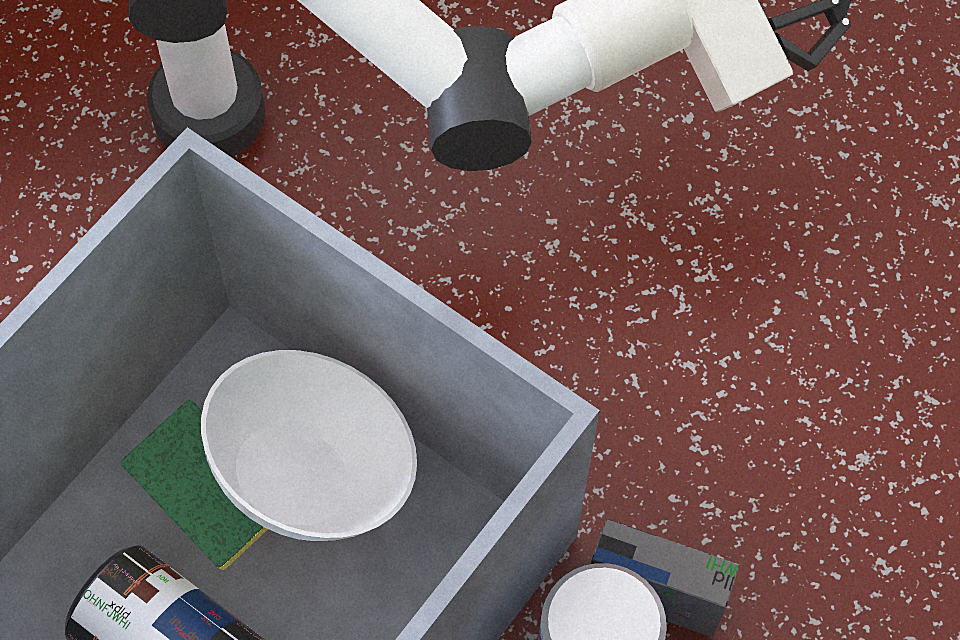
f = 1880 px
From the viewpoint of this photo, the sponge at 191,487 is 4 ft away.
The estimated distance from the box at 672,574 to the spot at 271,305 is 1 ft.
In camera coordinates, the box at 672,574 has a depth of 4 ft.
